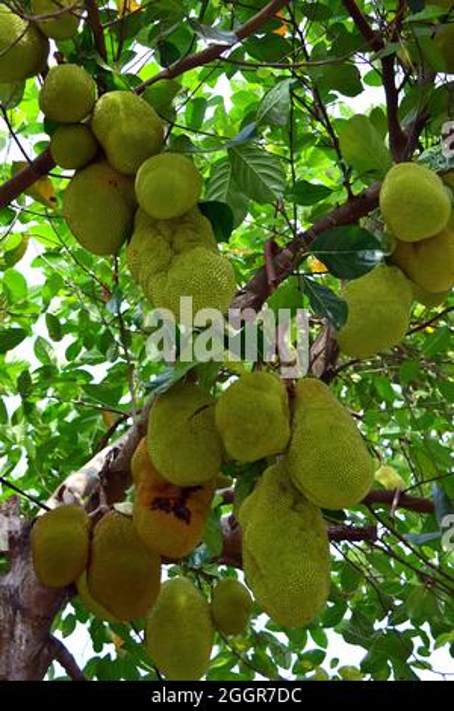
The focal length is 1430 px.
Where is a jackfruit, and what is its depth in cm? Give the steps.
Location: (285, 551)
Edges: (270, 468), (300, 627)
Apparent size = √((300 − 270)² + (627 − 468)²) = 162 px
True size ≈ 40.0 cm
Depth = focal length × true size / apparent size = 1430 × 40.0 / 162 = 353.1 cm
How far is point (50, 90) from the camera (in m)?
3.97
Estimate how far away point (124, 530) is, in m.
4.21
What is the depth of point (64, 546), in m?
4.23
